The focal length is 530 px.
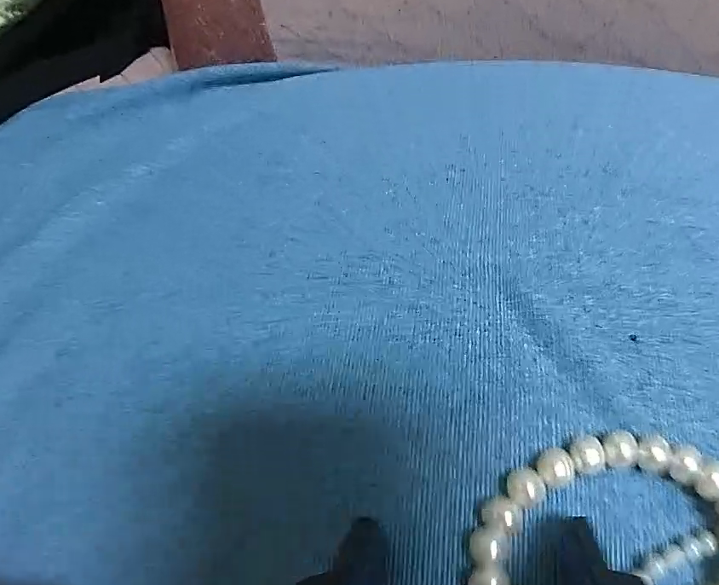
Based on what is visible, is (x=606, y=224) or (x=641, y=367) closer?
(x=641, y=367)

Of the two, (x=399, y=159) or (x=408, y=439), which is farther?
(x=399, y=159)

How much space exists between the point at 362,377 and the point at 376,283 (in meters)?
0.036

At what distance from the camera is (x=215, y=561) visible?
0.123 meters

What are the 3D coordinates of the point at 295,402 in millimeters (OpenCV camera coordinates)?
(-19, 31, 149)

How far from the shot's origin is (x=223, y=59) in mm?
342

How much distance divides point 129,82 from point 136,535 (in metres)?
0.354

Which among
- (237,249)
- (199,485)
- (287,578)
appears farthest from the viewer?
(237,249)

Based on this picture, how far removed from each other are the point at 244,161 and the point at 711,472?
22.8cm

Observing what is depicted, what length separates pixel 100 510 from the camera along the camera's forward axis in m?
0.139

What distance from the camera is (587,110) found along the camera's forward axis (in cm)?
22.9

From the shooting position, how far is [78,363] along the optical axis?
18.0 centimetres

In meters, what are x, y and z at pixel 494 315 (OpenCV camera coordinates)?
(0.041, 0.007, 0.155)

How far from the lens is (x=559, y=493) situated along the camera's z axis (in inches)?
4.52

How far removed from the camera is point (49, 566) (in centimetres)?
12.9

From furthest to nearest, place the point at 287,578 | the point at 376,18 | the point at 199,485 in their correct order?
the point at 376,18, the point at 199,485, the point at 287,578

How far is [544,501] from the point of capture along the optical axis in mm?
114

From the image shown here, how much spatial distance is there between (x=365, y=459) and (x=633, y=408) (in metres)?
0.074

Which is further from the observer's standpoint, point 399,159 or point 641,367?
point 399,159

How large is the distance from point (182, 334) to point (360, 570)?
110 mm

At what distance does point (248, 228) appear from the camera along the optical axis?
8.19 inches

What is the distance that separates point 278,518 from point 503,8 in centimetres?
30.6

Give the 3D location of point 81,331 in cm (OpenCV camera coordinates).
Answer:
(-11.4, 1.0, 19.1)
